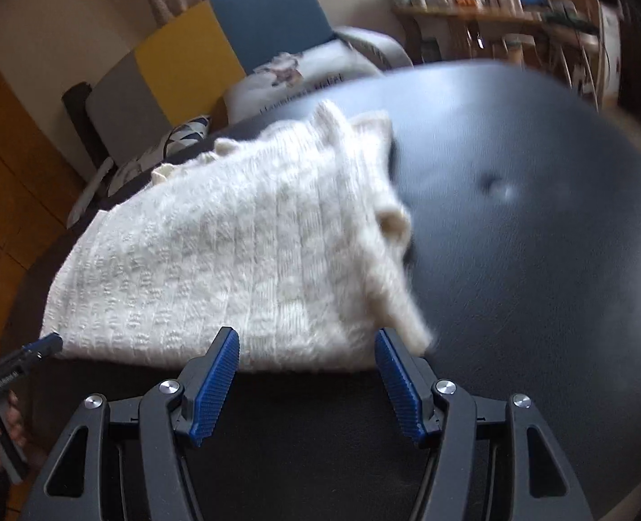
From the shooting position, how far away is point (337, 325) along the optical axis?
146 millimetres

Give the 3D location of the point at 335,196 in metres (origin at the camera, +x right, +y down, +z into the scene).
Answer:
(0.010, -0.043, 0.185)

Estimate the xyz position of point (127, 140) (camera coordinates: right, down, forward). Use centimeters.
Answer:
(-88.0, -55.8, 96.4)

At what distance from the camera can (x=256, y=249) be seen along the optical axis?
0.615 ft

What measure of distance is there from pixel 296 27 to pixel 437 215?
1.049 metres

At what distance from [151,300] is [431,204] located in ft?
0.777

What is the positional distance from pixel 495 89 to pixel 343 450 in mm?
430

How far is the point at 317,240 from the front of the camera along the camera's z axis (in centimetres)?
17.5

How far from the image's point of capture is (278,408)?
151 mm

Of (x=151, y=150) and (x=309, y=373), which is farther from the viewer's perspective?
(x=151, y=150)

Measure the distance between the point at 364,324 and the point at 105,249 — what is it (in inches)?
11.90

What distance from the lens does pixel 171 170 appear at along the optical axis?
1.229 feet

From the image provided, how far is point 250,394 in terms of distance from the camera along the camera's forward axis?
161mm

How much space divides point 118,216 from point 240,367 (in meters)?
0.296

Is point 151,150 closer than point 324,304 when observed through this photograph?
No

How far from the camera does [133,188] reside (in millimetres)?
469

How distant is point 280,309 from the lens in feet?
0.524

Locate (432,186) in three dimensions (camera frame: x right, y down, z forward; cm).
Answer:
(9.3, -6.1, 21.0)

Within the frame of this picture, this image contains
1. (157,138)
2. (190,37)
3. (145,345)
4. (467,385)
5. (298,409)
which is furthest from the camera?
(157,138)

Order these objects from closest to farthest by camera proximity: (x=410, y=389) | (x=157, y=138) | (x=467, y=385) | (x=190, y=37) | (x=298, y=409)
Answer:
(x=410, y=389)
(x=467, y=385)
(x=298, y=409)
(x=190, y=37)
(x=157, y=138)

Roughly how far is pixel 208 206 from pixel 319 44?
1002mm

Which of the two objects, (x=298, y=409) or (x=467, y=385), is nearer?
(x=467, y=385)

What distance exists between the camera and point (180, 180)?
0.957 ft
